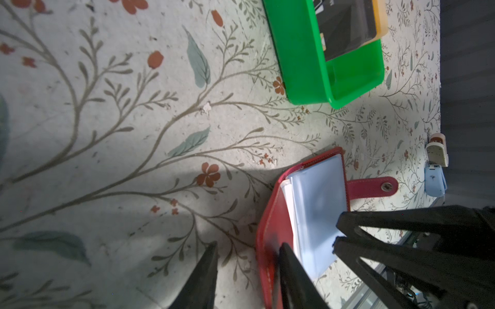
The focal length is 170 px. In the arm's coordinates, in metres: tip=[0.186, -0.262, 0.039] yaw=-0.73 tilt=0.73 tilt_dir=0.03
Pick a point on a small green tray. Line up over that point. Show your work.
Small green tray: at (318, 75)
Going straight down, the gripper lands at: (246, 255)
Error right in the image ≈ 0.044 m
Error up in the image ≈ 0.097 m
Image right, in the arm's axes = (cos(yaw), sin(yaw)) = (cos(-0.73), sin(-0.73)) = (0.745, -0.667)
Image up, in the arm's axes = (-sin(yaw), cos(yaw)) = (0.667, 0.745)
Move = error right · image right + error up · image up = 0.044 · (0.745, -0.667) + 0.097 · (0.667, 0.745) = (0.097, 0.043) m
New position = tip + move = (0.186, -0.262) + (0.097, 0.043) = (0.283, -0.219) m
Distance to move = √(0.097² + 0.043²) = 0.106 m
Lined up to begin with (within 0.02 m)? 0.106 ≥ 0.02, so no
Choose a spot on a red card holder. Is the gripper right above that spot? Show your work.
Red card holder: at (384, 188)
Going straight down, the gripper lands at: (246, 255)
Error right in the image ≈ 0.158 m
Error up in the image ≈ 0.021 m
Image right, in the arm's axes = (cos(yaw), sin(yaw)) = (cos(-0.73), sin(-0.73)) = (0.745, -0.667)
Image up, in the arm's axes = (-sin(yaw), cos(yaw)) = (0.667, 0.745)
Move = error right · image right + error up · image up = 0.158 · (0.745, -0.667) + 0.021 · (0.667, 0.745) = (0.132, -0.090) m
New position = tip + move = (0.186, -0.262) + (0.132, -0.090) = (0.318, -0.352) m
Distance to move = √(0.132² + (-0.090)²) = 0.160 m
Lined up (within 0.02 m)? 0.160 ≥ 0.02, so no
